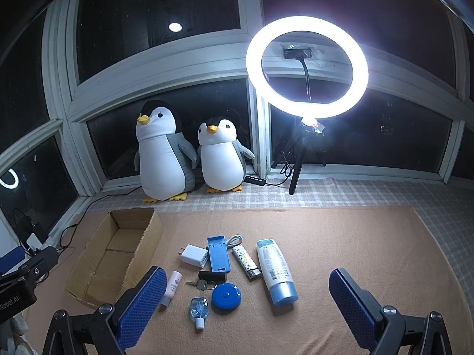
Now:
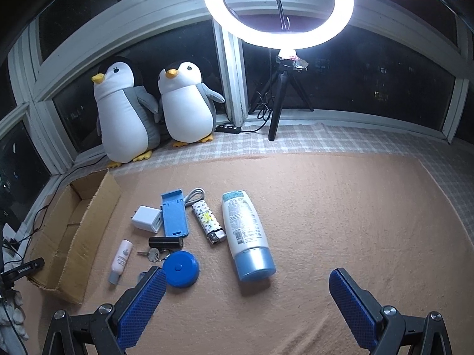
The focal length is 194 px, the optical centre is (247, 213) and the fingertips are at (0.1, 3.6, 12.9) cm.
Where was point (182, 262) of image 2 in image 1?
[228, 291]
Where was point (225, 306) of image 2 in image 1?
[261, 323]
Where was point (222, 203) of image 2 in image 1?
[256, 248]
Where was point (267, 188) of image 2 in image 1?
[289, 237]
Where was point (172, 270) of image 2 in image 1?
[221, 296]
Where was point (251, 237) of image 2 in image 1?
[281, 274]
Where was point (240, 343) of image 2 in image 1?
[272, 349]
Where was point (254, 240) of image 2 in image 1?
[284, 277]
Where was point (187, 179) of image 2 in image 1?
[224, 225]
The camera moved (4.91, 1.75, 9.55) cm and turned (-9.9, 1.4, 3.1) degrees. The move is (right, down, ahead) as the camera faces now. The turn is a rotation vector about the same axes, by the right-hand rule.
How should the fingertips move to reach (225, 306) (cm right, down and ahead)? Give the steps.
Same point in image 1: (261, 323)
Lens distortion: too large to triangulate
Estimated depth ~ 20.2 cm
Right of the camera ~ -2.5 cm
Down from the camera ~ 10.8 cm
From the fingertips = (right, down, depth) - fingertips = (-2.5, 10.8, 20.2) - (0.1, 3.6, 12.9) = (-2.6, 7.2, 7.3) cm
Would the fingertips close on that exact spot? no
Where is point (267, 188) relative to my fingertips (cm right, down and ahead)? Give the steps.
Same point in image 1: (289, 237)
Lens distortion: too large to triangulate
Estimated depth ~ 31.5 cm
Right of the camera = (x - centre x) * depth / focal length = (267 - 247) * 31.5 / 194 = 3.2 cm
Down from the camera = (y - centre y) * depth / focal length = (188 - 213) * 31.5 / 194 = -4.1 cm
From the fingertips = (right, down, depth) - fingertips = (3.2, -4.1, 31.5) - (0.1, 3.6, 12.9) = (3.1, -7.7, 18.6) cm
Would the fingertips close on that exact spot? no
